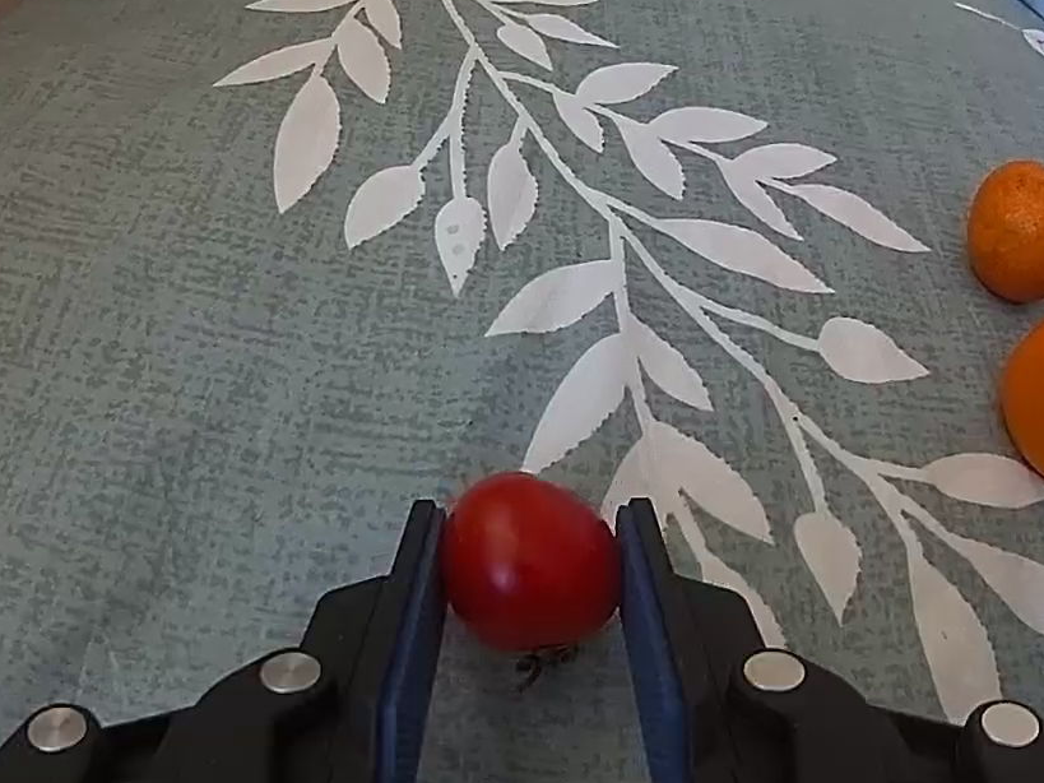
The width across the red tomato at (530, 560) works out to 2.9 cm.
Relative to the camera, the red tomato at (530, 560) sits at a depth of 10.5 cm.
The estimated depth of the table at (56, 375) from the camera is 14.0 cm.
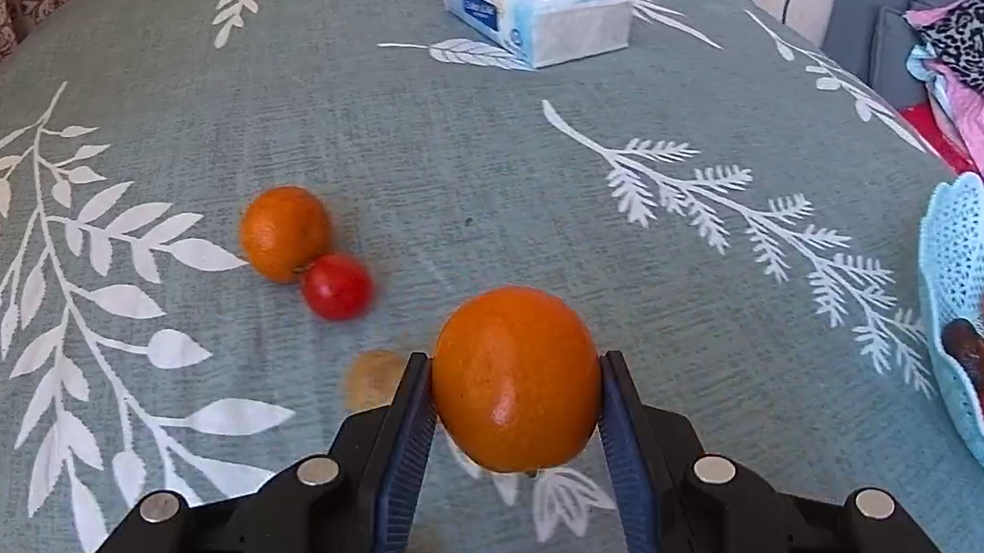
Relative to the camera, the counter at (434, 141) sits at a depth of 28.6 cm.
The estimated depth of the blue-and-white tissue box at (535, 12) from the camera is 32.3 cm.
